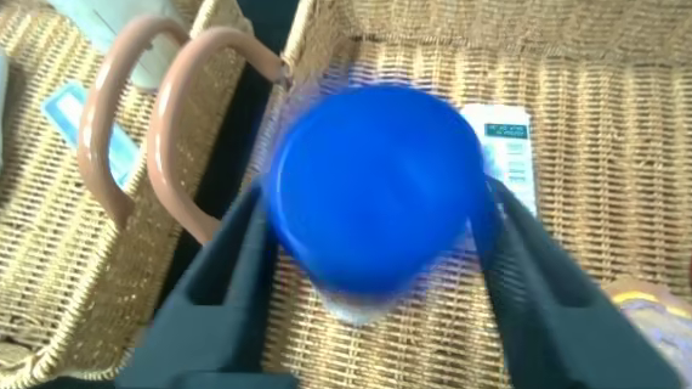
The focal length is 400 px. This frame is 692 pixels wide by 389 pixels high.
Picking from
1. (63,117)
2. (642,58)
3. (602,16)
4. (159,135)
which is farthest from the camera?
(63,117)

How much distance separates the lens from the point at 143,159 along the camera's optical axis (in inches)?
8.79

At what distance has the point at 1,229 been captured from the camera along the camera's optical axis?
0.29 metres

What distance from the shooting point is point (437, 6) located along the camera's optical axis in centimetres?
28.1

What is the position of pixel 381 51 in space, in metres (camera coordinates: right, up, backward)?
(0.029, 0.113, -0.315)

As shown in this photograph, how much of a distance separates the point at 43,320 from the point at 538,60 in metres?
0.40

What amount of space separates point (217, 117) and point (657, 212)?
307 mm

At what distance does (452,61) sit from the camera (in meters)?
0.30

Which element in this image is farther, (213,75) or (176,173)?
(213,75)

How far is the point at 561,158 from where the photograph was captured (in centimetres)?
26.7

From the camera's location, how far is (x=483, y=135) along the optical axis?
23.1 cm

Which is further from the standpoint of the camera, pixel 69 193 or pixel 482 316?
pixel 69 193

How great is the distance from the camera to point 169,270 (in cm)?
26.7

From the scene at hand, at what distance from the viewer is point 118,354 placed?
237 mm

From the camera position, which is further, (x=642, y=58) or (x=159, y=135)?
(x=642, y=58)

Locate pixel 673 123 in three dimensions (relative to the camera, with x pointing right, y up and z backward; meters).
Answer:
(0.224, 0.049, -0.268)

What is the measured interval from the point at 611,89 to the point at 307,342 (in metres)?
0.27

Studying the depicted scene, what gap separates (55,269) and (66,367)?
0.10m

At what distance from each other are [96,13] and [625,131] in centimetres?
34.9

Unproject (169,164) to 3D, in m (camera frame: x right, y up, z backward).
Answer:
(-0.075, 0.013, -0.167)

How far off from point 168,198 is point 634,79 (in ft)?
1.04

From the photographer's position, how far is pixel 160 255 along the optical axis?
25.5 centimetres

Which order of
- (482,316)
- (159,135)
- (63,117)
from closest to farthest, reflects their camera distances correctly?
(159,135), (482,316), (63,117)
